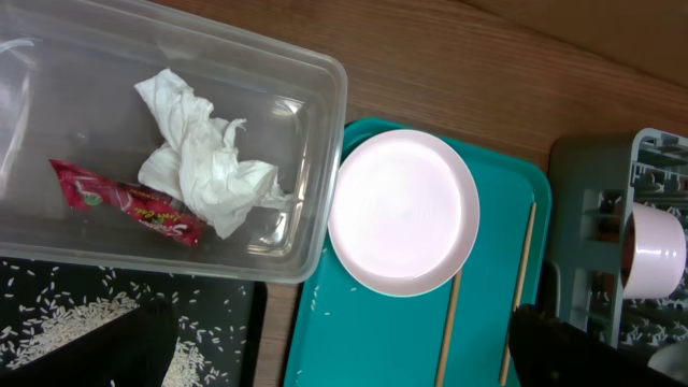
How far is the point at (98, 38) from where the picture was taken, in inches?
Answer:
~12 inches
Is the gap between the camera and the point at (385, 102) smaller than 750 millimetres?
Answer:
yes
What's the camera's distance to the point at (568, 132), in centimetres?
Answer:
~49 centimetres
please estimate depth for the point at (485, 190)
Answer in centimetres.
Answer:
~44 centimetres
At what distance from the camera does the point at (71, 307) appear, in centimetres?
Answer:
~32 centimetres
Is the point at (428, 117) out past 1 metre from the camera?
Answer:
no
